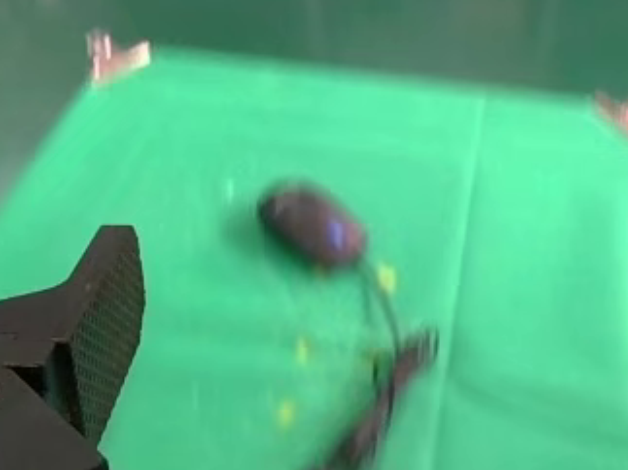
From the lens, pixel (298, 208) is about 26.6 inches away.
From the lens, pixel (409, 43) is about 81.3 inches away.
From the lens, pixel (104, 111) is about 32.5 inches away.
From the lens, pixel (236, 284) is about 26.7 inches away.
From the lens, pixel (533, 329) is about 24.9 inches away.
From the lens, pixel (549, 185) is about 28.6 inches away.
